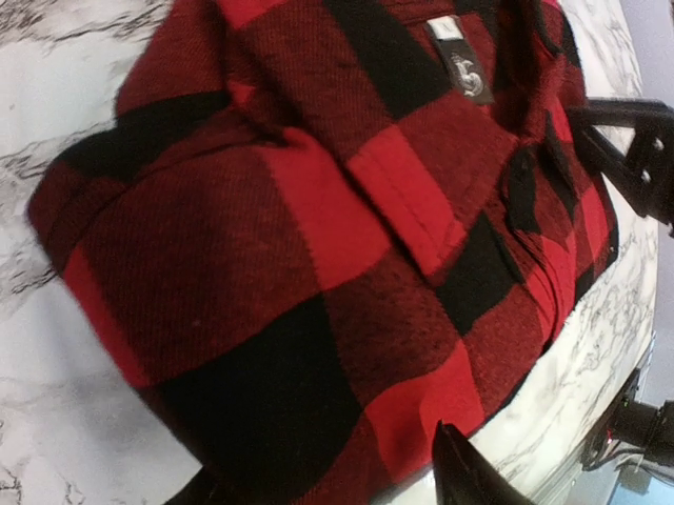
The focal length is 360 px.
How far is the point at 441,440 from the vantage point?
8.3cm

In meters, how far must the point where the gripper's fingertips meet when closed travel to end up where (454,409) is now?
0.034

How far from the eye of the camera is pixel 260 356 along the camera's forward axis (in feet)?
0.225

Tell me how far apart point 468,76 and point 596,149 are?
0.125m

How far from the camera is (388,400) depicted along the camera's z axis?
0.286 feet

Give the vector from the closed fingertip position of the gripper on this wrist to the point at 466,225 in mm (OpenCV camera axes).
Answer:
(34, -63, 3)

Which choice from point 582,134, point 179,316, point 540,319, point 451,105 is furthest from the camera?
point 582,134

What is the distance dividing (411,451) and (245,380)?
5.8 centimetres

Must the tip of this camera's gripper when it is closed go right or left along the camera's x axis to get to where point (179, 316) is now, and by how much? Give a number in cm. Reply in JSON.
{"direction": "left", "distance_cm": 3.2}

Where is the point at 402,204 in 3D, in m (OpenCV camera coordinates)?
(0.014, -0.013, 0.086)

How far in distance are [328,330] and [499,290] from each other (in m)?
0.062

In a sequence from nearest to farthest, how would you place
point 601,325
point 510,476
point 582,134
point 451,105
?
point 451,105
point 582,134
point 510,476
point 601,325

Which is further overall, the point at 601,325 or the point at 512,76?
the point at 601,325

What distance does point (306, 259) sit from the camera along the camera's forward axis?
0.245ft

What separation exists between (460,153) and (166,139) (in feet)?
0.250

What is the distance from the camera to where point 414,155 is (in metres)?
0.086

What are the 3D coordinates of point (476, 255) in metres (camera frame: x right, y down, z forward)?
(0.040, -0.001, 0.103)

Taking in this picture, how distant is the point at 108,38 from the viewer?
8.7 centimetres

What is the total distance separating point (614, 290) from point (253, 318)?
1.250ft

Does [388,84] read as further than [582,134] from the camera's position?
No

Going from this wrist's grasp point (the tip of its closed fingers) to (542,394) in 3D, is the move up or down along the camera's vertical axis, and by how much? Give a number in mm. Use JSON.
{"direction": "down", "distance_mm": 52}

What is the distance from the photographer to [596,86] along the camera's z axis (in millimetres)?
255

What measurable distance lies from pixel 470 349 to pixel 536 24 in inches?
5.44

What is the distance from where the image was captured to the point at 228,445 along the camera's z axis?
6.3 centimetres

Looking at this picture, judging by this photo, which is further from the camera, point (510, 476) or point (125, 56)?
point (510, 476)

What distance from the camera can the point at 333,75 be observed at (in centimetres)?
7.4

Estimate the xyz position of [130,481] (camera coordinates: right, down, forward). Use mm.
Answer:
(-83, 86, 102)
